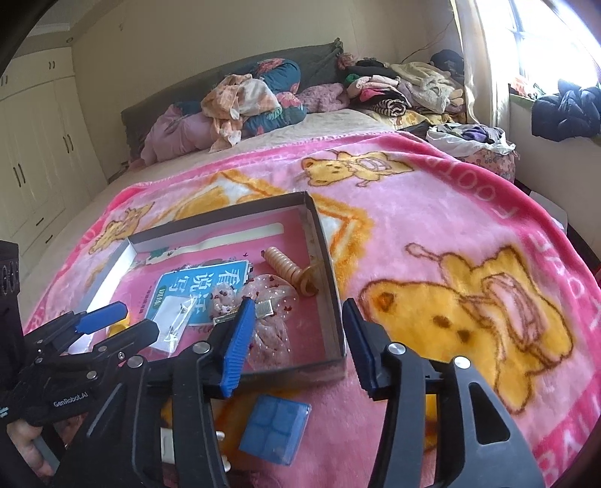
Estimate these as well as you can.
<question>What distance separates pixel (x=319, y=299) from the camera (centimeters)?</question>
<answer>The depth is 19.5 centimeters.</answer>
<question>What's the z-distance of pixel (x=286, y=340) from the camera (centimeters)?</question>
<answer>I'd say 14.6 centimeters.</answer>
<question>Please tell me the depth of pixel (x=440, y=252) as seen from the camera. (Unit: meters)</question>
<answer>Estimated at 0.210 meters.</answer>
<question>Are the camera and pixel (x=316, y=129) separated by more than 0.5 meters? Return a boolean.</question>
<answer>true</answer>
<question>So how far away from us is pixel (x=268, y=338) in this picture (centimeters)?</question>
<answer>I'd say 14.5 centimeters.</answer>
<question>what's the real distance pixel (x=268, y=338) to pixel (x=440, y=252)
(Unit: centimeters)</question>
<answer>Estimated: 19.0 centimeters.</answer>
